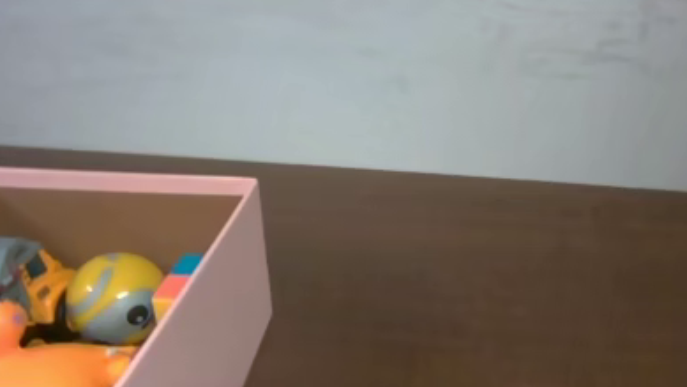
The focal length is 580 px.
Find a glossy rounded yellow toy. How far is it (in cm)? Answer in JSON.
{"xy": [115, 283], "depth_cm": 33.5}
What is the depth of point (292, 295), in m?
0.42
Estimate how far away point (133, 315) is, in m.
0.34
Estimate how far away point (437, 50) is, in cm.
56.2
